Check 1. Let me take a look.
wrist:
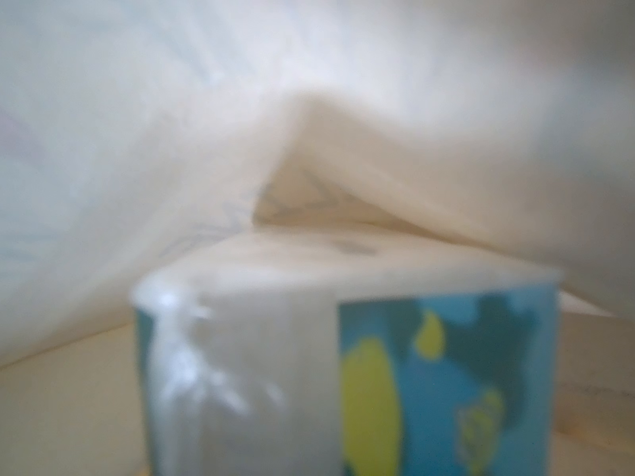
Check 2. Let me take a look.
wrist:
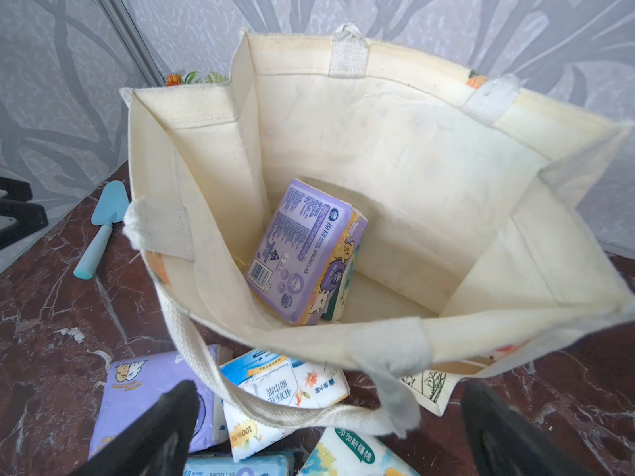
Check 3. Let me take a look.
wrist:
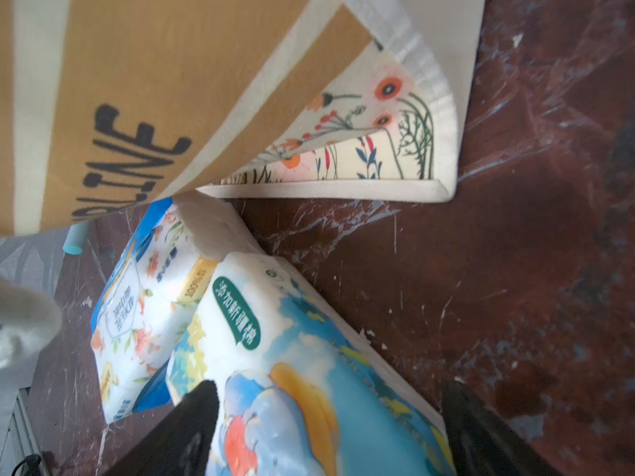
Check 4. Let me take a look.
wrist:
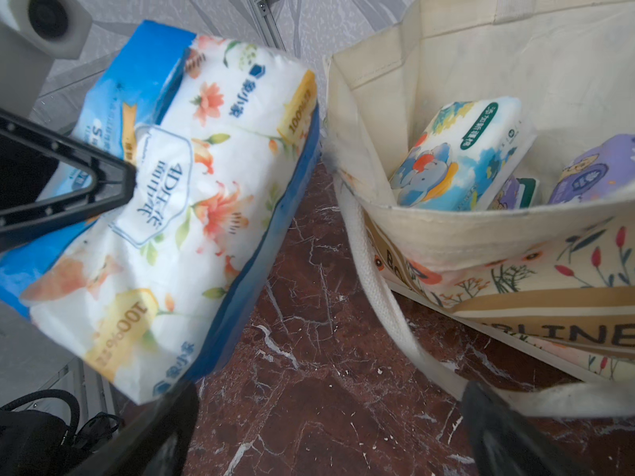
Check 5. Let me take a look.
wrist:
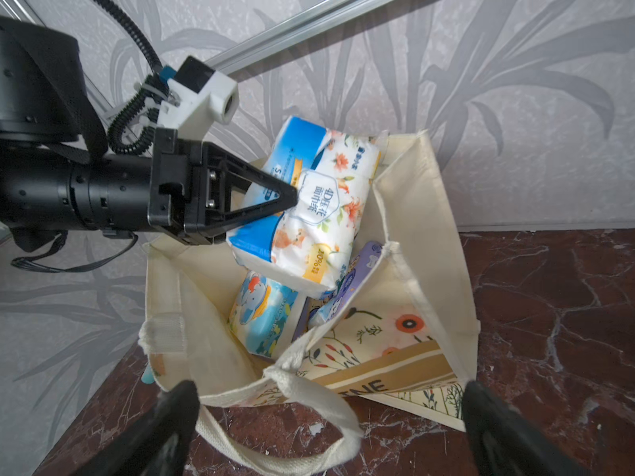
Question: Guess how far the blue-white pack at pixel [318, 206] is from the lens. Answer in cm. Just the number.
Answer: 22.7

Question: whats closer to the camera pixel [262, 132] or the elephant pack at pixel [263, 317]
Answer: elephant pack at pixel [263, 317]

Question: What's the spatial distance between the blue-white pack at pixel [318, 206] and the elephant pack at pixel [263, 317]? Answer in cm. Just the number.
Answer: 16.1

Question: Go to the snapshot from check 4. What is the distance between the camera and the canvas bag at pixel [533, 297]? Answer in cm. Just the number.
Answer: 17.8

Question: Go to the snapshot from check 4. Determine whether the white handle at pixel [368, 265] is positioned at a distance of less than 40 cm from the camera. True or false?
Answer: true

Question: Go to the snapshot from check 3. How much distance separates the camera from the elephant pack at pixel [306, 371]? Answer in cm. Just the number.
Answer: 10.0

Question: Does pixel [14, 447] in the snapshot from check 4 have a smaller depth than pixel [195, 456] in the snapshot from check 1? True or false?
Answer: false

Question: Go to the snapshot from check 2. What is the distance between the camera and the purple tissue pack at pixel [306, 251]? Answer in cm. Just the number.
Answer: 29.8

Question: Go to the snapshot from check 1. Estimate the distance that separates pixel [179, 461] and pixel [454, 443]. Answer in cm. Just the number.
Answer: 6.2

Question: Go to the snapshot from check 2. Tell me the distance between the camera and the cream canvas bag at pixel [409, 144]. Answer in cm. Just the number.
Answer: 29.1

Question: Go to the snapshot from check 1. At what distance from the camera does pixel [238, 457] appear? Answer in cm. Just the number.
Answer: 5.8

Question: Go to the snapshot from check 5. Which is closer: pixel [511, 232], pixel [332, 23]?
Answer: pixel [332, 23]

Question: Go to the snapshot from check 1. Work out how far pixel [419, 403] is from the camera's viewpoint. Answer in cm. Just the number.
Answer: 6.0

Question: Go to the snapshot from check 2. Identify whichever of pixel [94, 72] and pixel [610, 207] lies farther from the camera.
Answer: pixel [94, 72]

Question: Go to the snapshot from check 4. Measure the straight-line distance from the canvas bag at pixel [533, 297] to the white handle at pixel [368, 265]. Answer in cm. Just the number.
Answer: 11.9

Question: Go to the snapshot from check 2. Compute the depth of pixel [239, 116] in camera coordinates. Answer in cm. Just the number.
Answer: 22.1

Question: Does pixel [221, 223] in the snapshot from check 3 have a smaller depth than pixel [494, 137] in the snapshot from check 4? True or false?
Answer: true

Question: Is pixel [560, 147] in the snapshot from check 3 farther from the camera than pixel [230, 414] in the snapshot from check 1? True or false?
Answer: true

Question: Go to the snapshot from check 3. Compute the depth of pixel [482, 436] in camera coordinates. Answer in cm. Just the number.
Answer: 6.9

